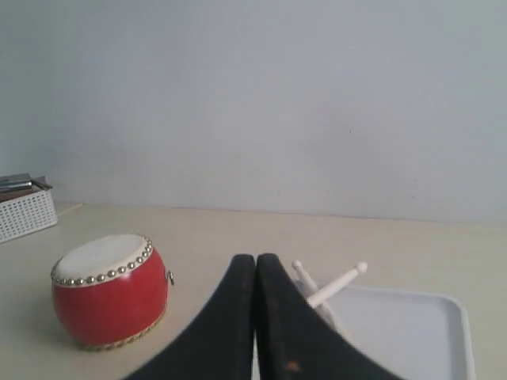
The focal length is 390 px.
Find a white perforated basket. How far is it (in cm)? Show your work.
Pixel: (24, 214)
Opposite edges: (19, 197), (30, 233)
Apparent span = sqrt((30 - 19)^2 + (233 - 197)^2) = 38 px
Actual span ≈ 8.8 cm
Distance = focal length * actual span / apparent span = 390 * 8.8 / 38 = 90.3 cm
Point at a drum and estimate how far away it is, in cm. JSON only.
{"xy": [109, 294], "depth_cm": 44.0}
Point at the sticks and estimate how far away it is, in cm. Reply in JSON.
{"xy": [337, 282], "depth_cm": 48.2}
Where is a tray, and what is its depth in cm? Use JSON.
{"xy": [412, 333], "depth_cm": 42.2}
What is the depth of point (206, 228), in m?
0.77
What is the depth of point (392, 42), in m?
0.57
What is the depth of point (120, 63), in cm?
81.7
